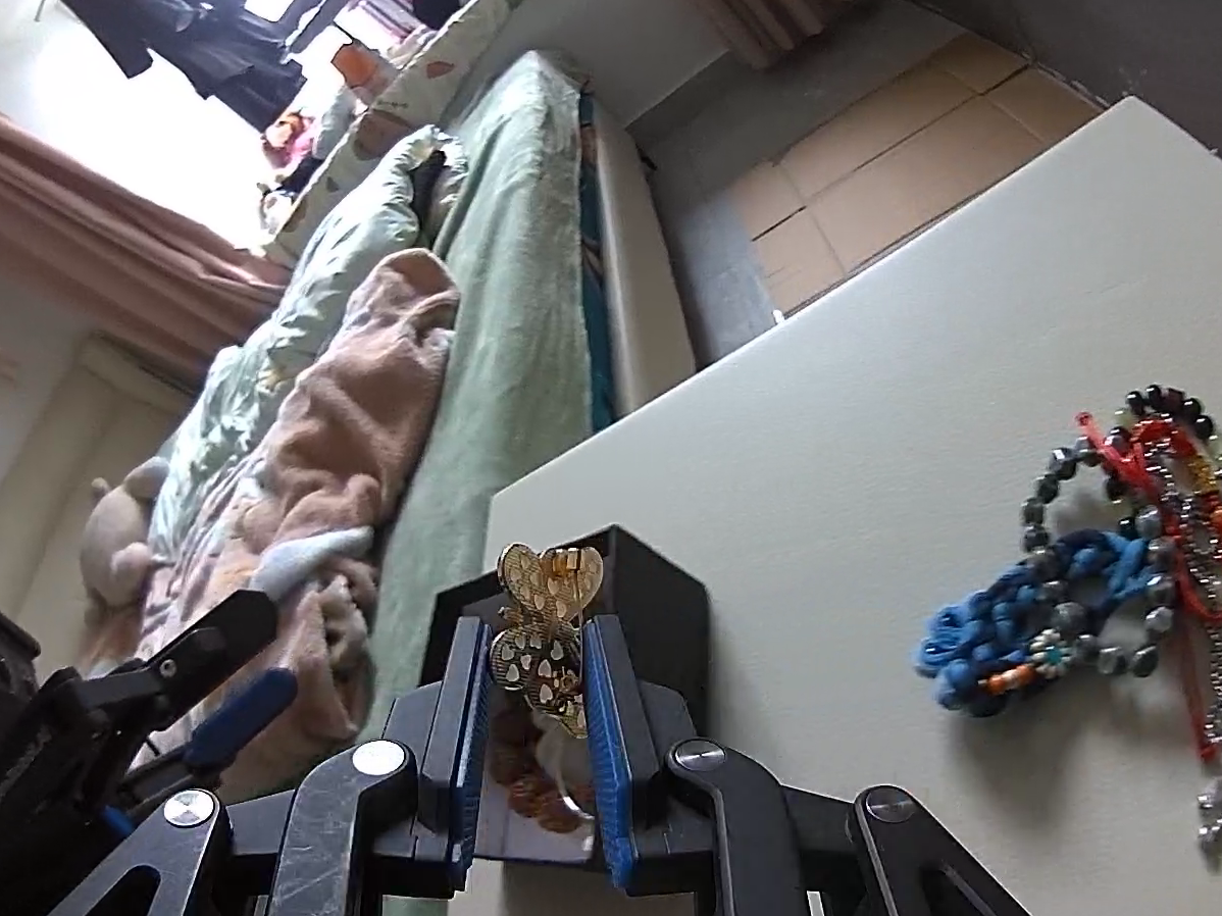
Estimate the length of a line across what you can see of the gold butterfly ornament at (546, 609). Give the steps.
Physical size ≈ 3.3 cm
Edge pixels: (535, 710), (553, 549)
Size in the image = √((553 - 535)² + (710 - 549)²) = 162 px
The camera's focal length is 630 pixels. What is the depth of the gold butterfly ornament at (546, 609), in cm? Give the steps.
Distance from the camera = focal length × physical size / size in the image = 630 × 3.3 / 162 = 12.8 cm
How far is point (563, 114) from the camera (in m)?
1.047
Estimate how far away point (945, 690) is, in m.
0.139
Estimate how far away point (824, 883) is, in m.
0.062
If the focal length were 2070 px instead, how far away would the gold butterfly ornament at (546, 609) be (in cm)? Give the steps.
Distance from the camera = focal length × physical size / size in the image = 2070 × 3.3 / 162 = 42.2 cm
